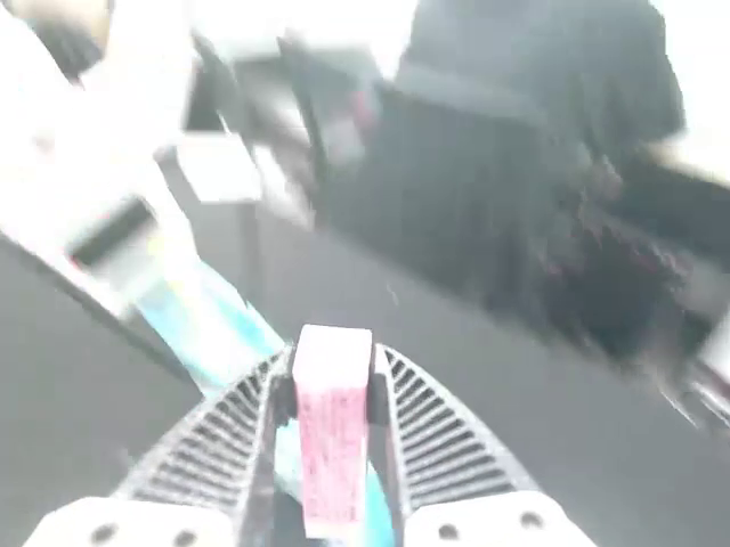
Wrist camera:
Operator: In terms of depth, which comes first from the camera: the eraser at (332, 457) or point (22, 296)?
Robot: the eraser at (332, 457)
Operator: What's the camera depth reading for point (468, 525)?
Robot: approx. 7.4 cm
Operator: camera distance: point (391, 378) less than point (569, 381)? Yes or no?
Robot: yes
Operator: Assess if point (481, 253) is at a larger distance from the camera than point (81, 435). Yes or no?
Robot: yes
Operator: How far does point (238, 480) lie from the point of view of this shot?
Robot: approx. 8.5 cm
Operator: Please determine how far apart the eraser at (332, 457) and point (569, 381) are.
Robot: approx. 42.8 cm
Operator: What is the distance between point (481, 253) and point (238, 480), measured point to point?
Robot: approx. 79.1 cm
